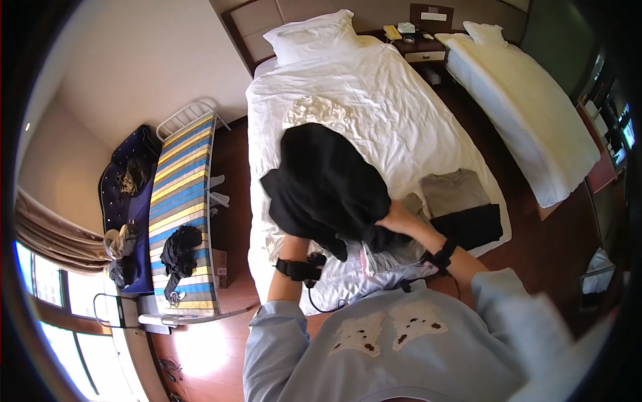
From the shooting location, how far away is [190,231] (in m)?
1.173

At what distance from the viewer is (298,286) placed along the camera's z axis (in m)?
0.340

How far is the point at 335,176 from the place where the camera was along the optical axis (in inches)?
11.23

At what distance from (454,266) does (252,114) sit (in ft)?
4.528

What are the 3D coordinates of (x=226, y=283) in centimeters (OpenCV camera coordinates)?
(-79.4, 67.7, 136.5)

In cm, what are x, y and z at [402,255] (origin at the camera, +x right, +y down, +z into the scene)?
(25.0, 19.2, 63.2)

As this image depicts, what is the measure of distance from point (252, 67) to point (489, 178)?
1.987 metres

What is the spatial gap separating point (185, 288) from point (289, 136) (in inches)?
54.44

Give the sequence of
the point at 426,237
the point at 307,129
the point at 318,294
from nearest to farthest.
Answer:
the point at 307,129, the point at 426,237, the point at 318,294

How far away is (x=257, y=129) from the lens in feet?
3.861

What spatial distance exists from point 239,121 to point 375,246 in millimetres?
1986

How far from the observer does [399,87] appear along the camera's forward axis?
1.099 meters

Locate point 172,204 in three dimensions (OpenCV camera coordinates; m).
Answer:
(-1.220, 0.056, 1.282)

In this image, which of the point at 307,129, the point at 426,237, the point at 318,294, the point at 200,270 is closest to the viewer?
the point at 307,129

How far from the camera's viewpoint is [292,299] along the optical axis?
1.094 ft

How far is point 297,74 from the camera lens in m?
1.288

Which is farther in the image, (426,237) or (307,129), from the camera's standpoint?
(426,237)

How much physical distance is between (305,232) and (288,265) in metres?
0.064

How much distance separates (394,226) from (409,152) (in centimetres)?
66.0

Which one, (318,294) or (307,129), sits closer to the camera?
(307,129)

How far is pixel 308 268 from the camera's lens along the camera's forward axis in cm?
34.5

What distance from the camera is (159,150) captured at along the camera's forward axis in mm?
1683
